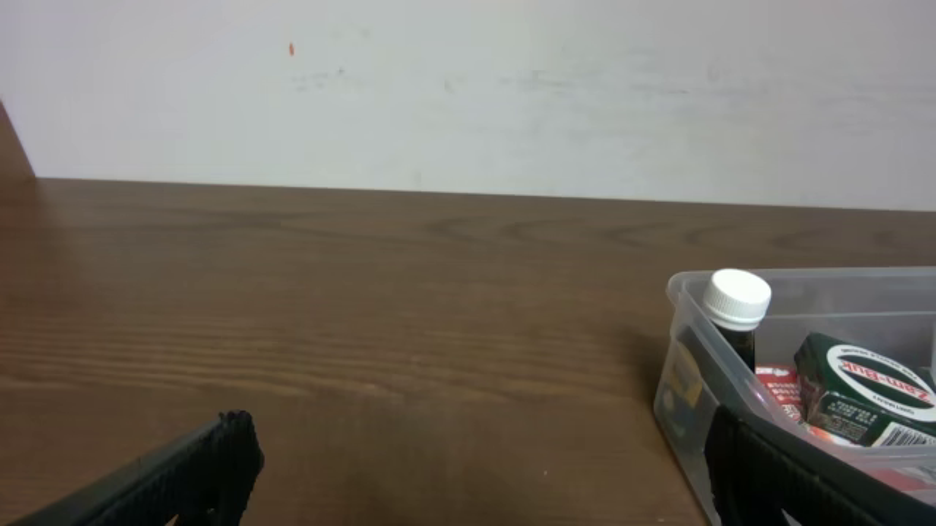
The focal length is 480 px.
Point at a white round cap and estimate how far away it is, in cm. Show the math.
Position in the image: (736, 298)
Edge pixels: (707, 286), (765, 313)
Apparent size = √((765 - 707)² + (313 - 286)²) = 64 px
Physical size ≈ 3.1 cm
Depth = focal length · physical size / apparent size = 480 · 3.1 / 64 = 23.2 cm
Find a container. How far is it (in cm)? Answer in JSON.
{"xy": [869, 306], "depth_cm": 31.0}
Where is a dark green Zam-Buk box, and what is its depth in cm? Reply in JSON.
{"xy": [869, 401], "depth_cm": 24.7}
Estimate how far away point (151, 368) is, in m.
0.331
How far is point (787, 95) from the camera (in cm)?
55.8
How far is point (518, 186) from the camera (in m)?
0.616
